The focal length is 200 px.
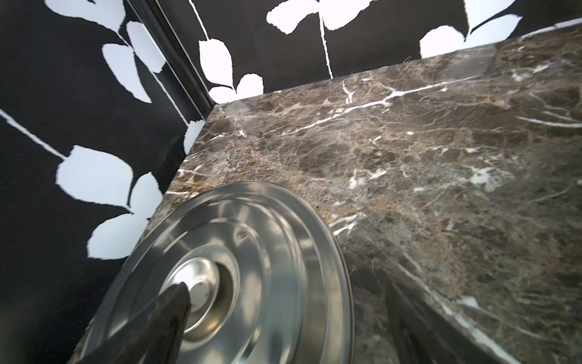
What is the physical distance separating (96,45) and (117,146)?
0.137 m

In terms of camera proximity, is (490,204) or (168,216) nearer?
(490,204)

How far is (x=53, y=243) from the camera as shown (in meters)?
0.230

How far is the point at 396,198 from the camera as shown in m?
0.202

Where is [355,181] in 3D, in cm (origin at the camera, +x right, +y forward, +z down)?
(7.7, 22.8, 0.5)

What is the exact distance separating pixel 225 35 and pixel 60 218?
14.38 inches

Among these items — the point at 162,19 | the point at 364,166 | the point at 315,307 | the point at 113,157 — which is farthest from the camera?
the point at 162,19

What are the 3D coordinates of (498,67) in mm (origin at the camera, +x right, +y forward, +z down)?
(284, 272, -137)

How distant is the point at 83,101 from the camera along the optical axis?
27.1cm

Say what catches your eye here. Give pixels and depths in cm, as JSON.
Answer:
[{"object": "round steel lid", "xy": [267, 251], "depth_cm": 20.4}]

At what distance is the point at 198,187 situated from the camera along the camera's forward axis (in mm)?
302

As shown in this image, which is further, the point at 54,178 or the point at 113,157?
the point at 113,157

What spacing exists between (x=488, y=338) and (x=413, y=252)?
0.193 feet

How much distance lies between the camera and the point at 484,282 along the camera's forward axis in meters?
0.145

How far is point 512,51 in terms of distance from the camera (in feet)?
0.928

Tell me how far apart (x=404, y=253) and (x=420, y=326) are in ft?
0.358

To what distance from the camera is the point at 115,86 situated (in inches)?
12.27

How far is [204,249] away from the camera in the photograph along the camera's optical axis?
0.746ft
